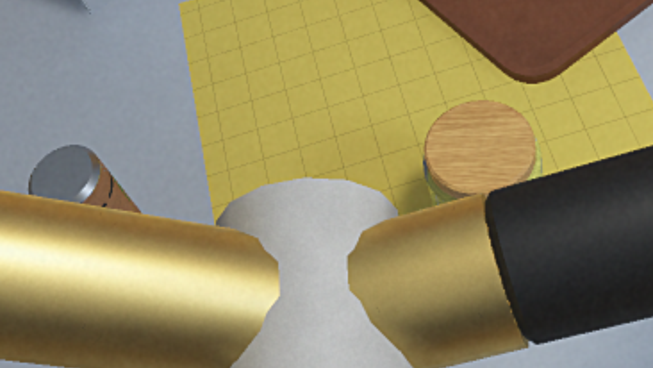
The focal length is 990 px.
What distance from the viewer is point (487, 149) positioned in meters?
0.65

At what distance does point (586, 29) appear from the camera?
0.79m

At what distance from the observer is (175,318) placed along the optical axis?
12.34 inches

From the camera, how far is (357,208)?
0.35 meters

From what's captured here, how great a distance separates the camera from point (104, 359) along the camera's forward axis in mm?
316

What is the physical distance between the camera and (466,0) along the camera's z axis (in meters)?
0.83

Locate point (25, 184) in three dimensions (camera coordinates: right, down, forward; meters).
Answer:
(-0.258, 0.000, 0.842)

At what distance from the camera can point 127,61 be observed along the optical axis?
88.7 centimetres

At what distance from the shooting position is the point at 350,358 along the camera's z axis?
1.031ft

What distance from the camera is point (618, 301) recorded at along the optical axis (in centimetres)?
31.1
